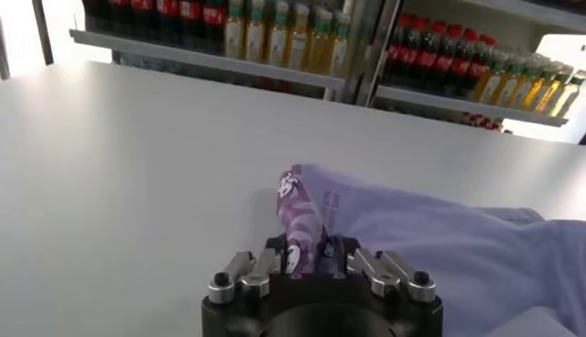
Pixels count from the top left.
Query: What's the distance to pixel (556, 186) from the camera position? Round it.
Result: Around 46 cm
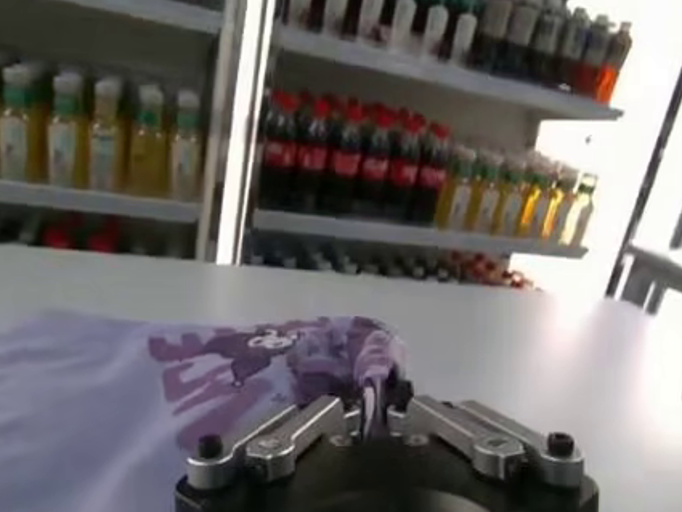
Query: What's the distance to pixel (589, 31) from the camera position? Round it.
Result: Around 123 cm
